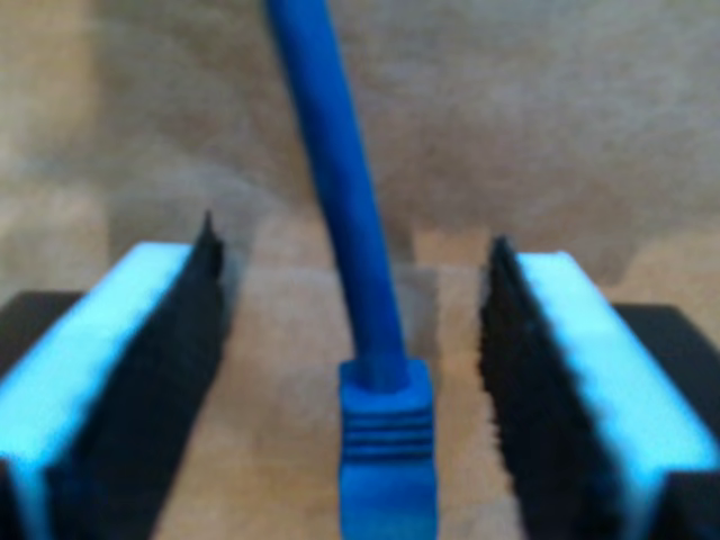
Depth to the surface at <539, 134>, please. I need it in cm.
Its depth is about 9.3cm.

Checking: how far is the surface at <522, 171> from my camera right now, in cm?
The depth is 9.5cm.

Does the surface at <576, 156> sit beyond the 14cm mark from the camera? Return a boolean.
False

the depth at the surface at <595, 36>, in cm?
I'd estimate 8.9cm.

